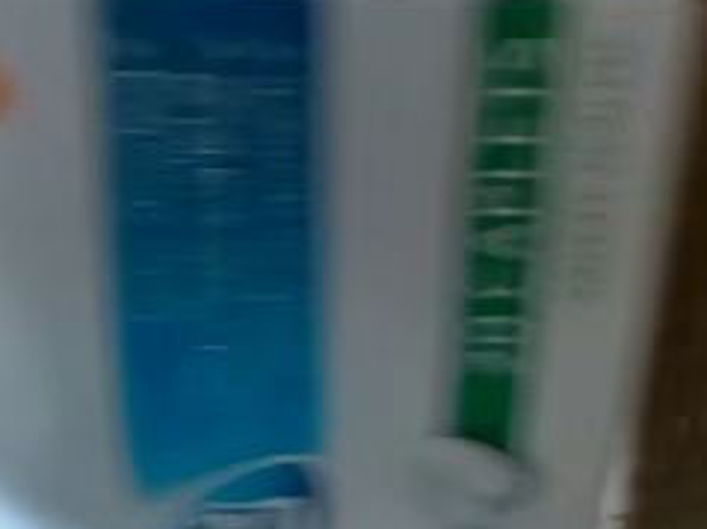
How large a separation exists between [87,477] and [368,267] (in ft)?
0.093

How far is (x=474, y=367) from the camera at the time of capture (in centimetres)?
6.9

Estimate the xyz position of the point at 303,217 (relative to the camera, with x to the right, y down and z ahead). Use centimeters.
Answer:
(-0.3, -0.3, 6.4)

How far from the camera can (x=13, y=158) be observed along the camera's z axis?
64 millimetres

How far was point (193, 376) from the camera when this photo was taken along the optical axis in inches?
2.78

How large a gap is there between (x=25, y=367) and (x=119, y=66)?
2.5 centimetres

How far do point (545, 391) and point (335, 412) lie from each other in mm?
15

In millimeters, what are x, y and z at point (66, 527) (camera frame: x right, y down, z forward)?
(-23, 21, 76)

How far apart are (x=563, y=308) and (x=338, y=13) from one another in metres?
0.025

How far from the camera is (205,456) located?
0.240ft

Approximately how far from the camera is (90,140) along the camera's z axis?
63 mm

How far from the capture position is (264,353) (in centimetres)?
6.9

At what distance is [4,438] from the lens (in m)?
0.073

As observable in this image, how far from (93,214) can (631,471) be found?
0.058m

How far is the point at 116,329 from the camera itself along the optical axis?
69 mm

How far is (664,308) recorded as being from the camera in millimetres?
87

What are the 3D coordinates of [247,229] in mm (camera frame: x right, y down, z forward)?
(-7, -2, 65)

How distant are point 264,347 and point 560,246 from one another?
2.2 cm
